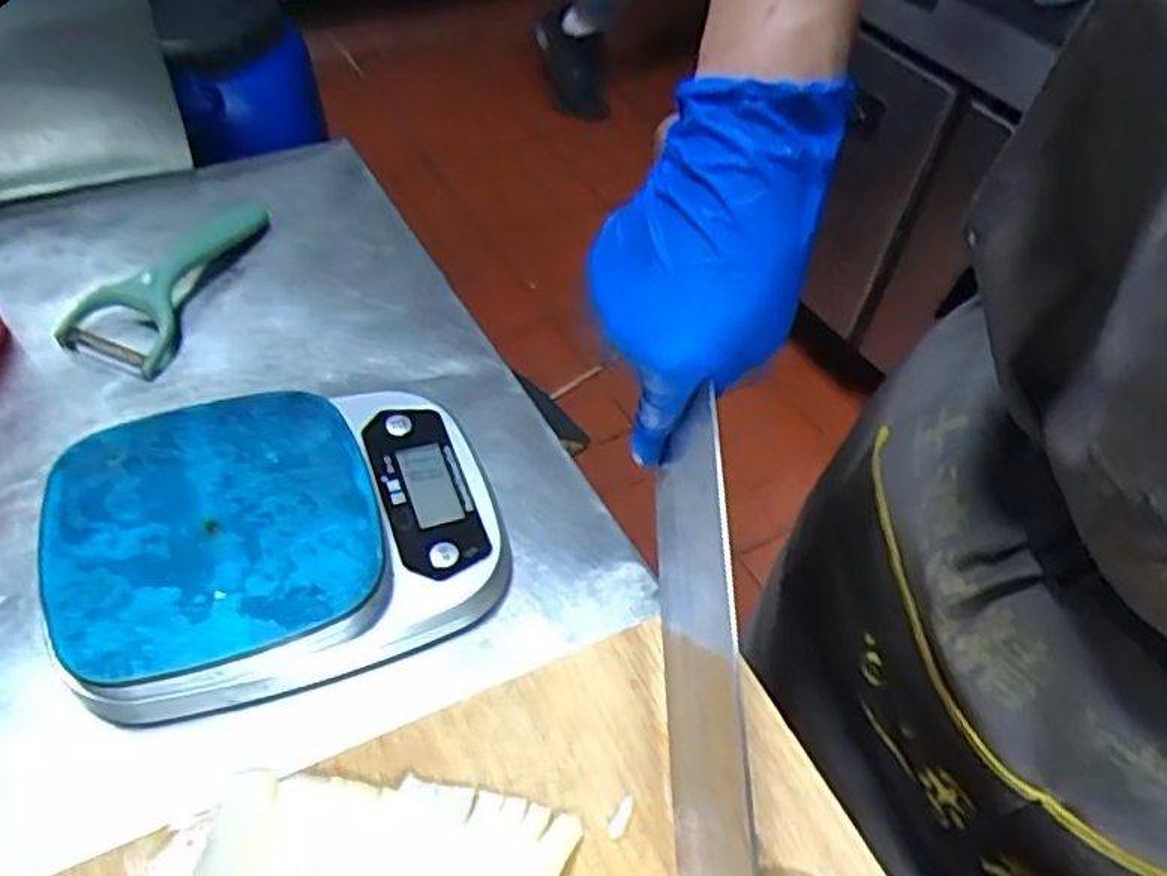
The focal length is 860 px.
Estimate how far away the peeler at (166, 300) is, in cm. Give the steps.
Edges: (259, 205), (137, 373)
Actual span ~ 12.4 cm
Span in the image = sqrt((259 - 137)**2 + (373 - 205)**2) = 208 px
Distance = focal length * actual span / span in the image = 860 * 12.4 / 208 = 51.3 cm
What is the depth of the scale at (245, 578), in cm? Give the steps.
Edges: (40, 601), (491, 489)
Actual span ~ 21.3 cm
Span in the image = sqrt((491 - 40)**2 + (601 - 489)**2) = 465 px
Distance = focal length * actual span / span in the image = 860 * 21.3 / 465 = 39.4 cm
